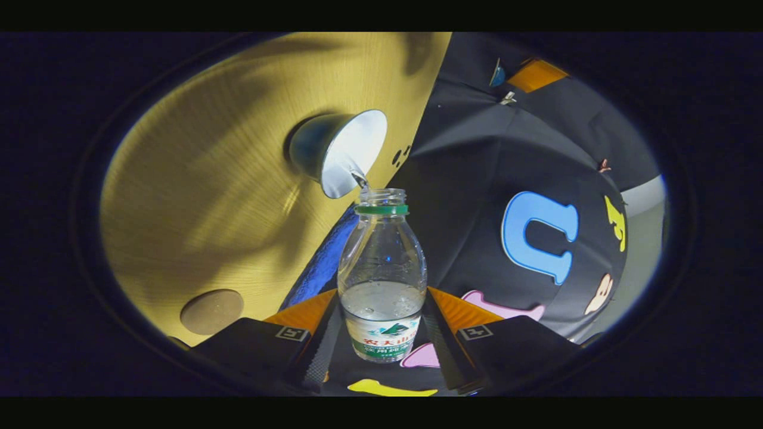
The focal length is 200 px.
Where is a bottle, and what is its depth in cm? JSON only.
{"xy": [382, 264], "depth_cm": 11.5}
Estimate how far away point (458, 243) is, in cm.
60.4
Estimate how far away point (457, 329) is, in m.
0.084
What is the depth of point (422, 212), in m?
0.692
